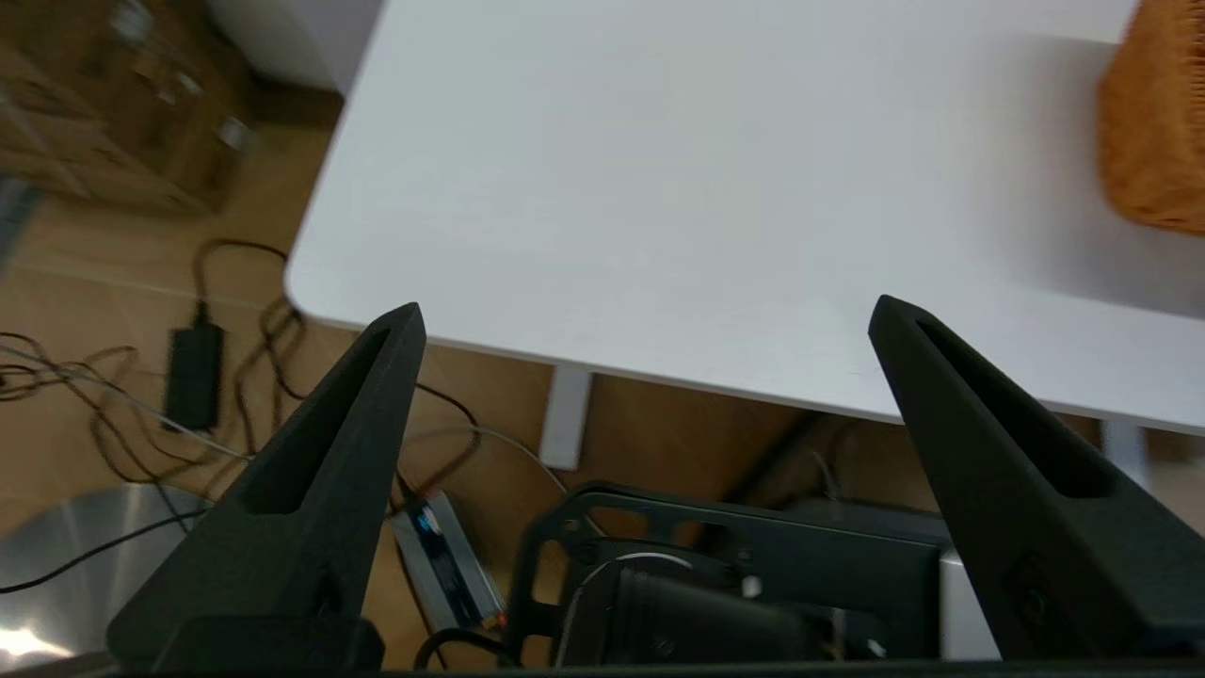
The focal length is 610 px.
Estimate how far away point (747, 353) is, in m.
0.368
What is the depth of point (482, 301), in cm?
37.1
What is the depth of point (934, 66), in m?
0.431
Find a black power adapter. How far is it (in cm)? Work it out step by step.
Location: (193, 373)
Endpoints: (190, 428), (198, 305)
Apparent size = √((198 - 190)² + (428 - 305)²) = 123 px
Real size ≈ 19.5 cm
Depth = focal length × real size / apparent size = 610 × 19.5 / 123 = 96.7 cm
